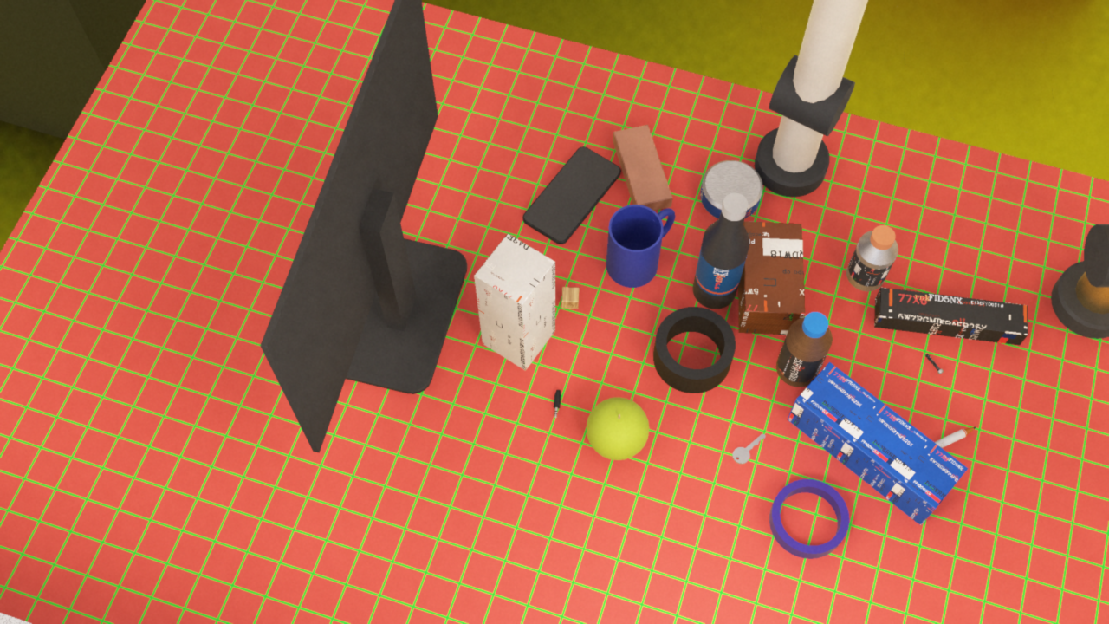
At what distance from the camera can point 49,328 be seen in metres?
1.745

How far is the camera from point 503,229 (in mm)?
1812

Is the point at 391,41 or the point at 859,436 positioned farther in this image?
the point at 859,436

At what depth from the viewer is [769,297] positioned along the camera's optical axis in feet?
5.544

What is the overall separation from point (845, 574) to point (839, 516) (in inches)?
2.80

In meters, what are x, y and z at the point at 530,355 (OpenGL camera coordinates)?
(-0.031, -0.058, -1.699)

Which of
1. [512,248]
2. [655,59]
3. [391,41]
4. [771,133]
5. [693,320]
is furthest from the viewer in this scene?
[655,59]

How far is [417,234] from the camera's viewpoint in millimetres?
1809

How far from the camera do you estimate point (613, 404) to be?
1623mm

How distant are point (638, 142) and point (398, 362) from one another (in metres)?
0.471

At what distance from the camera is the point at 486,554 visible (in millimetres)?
1609

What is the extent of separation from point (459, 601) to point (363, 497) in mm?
184

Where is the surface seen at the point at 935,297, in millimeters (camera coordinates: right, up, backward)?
(510, 19, -1725)

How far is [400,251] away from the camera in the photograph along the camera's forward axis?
5.281ft

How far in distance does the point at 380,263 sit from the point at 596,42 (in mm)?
1440

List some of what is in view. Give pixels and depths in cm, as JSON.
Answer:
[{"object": "key", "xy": [744, 451], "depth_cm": 166.4}, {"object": "block", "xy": [642, 167], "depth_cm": 182.6}]

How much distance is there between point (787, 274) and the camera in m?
1.705

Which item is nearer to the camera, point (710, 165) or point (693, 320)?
point (693, 320)
